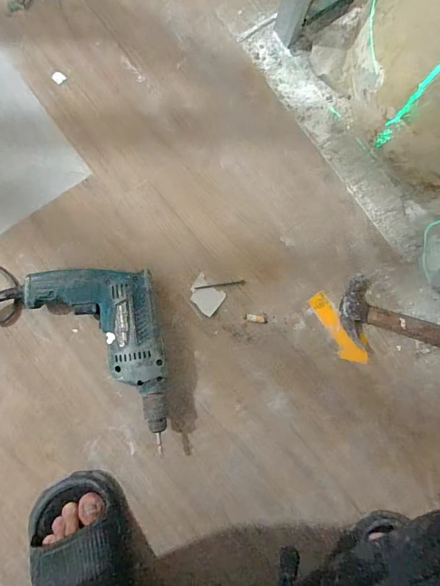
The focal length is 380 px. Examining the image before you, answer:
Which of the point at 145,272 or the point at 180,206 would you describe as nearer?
the point at 145,272

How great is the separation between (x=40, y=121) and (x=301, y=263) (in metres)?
0.440

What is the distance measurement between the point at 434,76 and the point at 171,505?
634mm

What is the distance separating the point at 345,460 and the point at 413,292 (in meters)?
0.272

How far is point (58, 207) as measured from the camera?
1.845 feet

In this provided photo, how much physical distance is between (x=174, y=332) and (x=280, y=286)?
170 mm

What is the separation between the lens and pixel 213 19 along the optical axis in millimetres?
590

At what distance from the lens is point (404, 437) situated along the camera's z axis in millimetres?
577

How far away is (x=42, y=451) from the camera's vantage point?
0.542 metres

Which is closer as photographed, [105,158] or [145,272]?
[145,272]

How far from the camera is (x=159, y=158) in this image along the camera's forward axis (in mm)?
572

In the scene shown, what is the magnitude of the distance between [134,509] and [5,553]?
17.6cm

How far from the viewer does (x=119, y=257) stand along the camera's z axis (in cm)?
55.0

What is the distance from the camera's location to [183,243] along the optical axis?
0.563 m

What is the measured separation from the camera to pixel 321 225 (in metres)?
0.578

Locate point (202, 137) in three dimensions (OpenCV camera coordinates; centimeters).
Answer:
(-2.6, -23.8, 57.8)

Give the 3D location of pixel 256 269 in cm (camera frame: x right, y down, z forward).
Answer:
(5.4, -3.6, 57.1)

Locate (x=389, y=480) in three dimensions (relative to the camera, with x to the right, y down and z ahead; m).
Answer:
(0.249, 0.274, 0.564)

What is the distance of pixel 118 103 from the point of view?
0.571 m

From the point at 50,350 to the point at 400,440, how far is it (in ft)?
1.737
